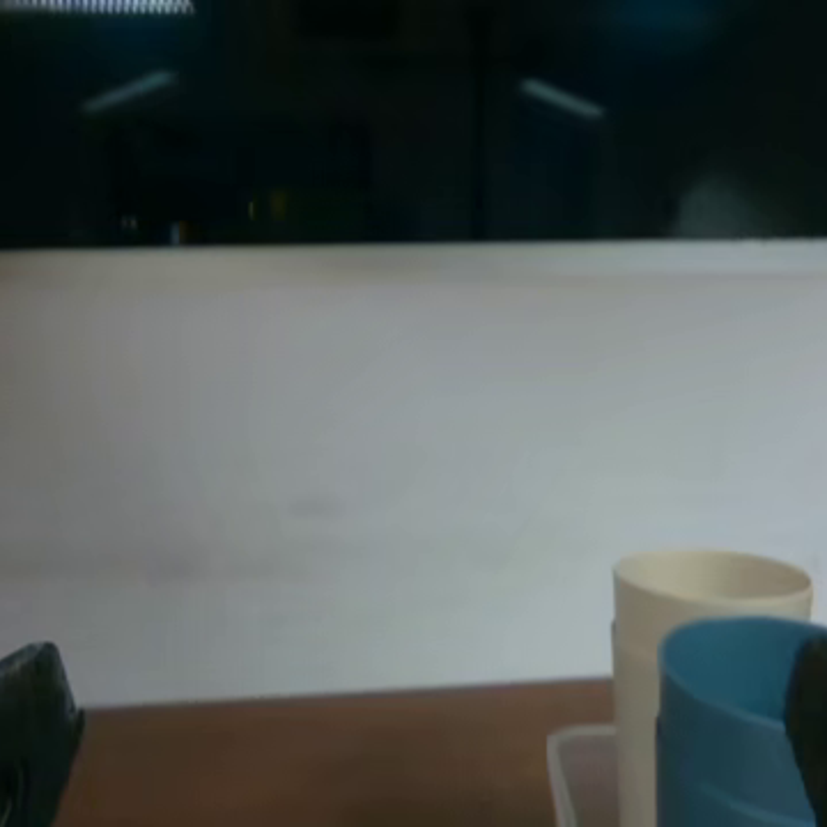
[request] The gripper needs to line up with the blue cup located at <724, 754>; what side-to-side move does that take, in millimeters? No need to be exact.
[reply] Estimate: 94 mm to the right.
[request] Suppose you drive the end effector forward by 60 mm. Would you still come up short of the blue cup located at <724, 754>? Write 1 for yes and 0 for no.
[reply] 1
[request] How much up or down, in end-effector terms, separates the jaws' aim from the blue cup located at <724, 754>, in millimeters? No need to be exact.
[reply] 132 mm down in the wrist view.
